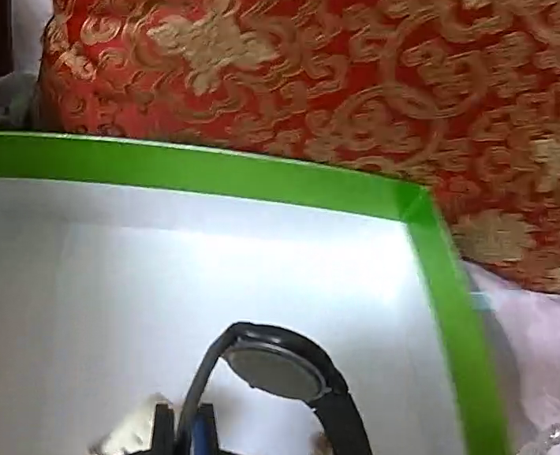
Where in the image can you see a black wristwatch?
(288, 382)

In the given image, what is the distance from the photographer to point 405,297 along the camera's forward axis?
317mm

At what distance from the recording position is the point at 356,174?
29.7 centimetres

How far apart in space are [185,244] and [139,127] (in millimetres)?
86

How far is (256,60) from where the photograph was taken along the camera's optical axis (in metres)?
0.234

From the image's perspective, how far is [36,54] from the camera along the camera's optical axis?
34.8cm

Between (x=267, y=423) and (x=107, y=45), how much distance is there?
0.221m

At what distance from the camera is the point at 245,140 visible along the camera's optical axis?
0.890 ft

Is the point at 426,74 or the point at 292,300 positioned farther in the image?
the point at 292,300

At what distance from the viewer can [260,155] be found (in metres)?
0.278

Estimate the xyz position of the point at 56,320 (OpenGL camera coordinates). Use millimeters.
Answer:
(-125, -51, -247)

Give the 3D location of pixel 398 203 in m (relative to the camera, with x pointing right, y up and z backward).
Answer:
(0.080, 0.017, -0.321)

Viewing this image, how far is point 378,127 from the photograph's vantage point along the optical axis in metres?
0.266

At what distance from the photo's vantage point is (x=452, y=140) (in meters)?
0.272

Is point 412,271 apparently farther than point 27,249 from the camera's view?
Yes

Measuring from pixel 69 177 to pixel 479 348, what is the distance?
253 mm

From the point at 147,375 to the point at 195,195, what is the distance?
0.113 meters

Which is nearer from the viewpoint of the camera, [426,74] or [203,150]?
[426,74]
